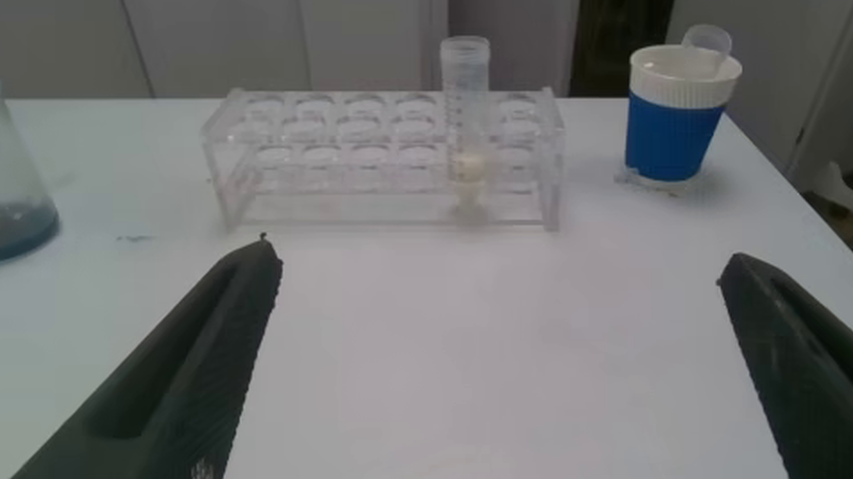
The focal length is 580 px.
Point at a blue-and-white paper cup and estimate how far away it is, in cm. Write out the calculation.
Position in the image: (684, 77)
Opposite edges: (679, 182), (686, 48)
Apparent size = √((686 − 679)² + (182 − 48)²) = 134 px
True size ≈ 10.0 cm
Depth = focal length × true size ÷ apparent size = 580 × 10.0 ÷ 134 = 43.3 cm
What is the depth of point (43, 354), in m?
0.319
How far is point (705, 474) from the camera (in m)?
0.260
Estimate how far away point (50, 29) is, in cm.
122.5
